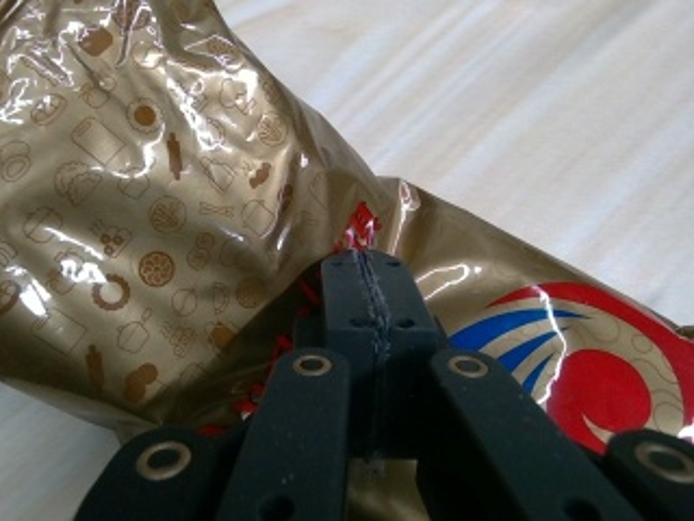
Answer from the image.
How far is the gold snack bag seen at (129, 218) from where the picture was taken?
=> 91 mm
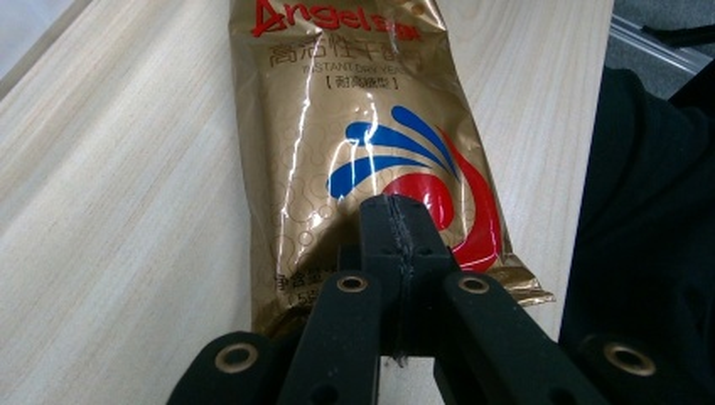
How far is the crinkled gold foil packet seen at (338, 127) from where the picture was taken?
=> 98 mm
